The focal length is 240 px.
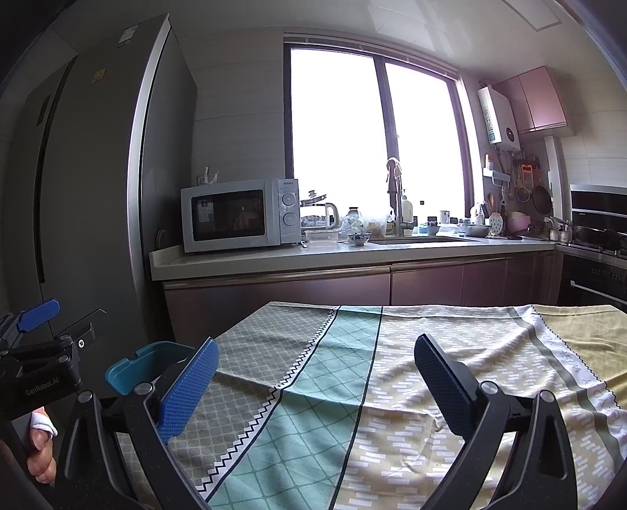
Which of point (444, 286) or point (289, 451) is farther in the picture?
point (444, 286)

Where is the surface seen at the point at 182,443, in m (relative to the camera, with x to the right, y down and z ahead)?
(-0.121, 0.156, 0.152)

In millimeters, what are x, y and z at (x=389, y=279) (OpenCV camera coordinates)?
(244, 25, 763)

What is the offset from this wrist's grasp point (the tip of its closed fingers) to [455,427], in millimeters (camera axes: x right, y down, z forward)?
(48, 18, -69)

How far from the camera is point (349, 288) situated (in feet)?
2.43

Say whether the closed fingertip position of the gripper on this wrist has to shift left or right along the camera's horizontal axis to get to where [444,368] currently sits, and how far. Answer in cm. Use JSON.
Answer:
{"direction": "right", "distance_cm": 4.8}

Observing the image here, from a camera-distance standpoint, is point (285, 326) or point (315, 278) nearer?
point (285, 326)

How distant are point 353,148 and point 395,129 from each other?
368mm

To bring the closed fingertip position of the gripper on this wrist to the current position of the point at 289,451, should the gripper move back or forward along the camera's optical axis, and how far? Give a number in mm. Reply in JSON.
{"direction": "forward", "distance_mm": 31}

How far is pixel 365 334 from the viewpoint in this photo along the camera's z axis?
1.225 feet

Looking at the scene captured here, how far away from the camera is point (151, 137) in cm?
57.7

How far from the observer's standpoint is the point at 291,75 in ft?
3.88

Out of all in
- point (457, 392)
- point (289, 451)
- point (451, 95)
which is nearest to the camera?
point (457, 392)

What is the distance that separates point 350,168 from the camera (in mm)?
1372

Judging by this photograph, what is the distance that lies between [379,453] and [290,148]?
1.40m

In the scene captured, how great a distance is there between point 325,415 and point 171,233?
2.931 ft

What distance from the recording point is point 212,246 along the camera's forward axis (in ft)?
2.73

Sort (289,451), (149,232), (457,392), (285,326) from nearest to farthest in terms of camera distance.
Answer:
(457,392), (289,451), (285,326), (149,232)

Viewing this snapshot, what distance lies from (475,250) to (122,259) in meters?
1.24

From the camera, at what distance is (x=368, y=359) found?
0.30m

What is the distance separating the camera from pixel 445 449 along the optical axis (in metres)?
0.14

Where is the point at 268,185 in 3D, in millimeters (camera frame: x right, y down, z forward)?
(-165, -305, 809)

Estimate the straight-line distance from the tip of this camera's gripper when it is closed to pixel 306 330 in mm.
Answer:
273

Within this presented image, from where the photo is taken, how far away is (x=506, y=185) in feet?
4.67

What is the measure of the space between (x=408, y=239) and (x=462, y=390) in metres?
1.29

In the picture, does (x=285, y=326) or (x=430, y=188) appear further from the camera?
(x=430, y=188)

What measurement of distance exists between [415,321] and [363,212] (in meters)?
0.98
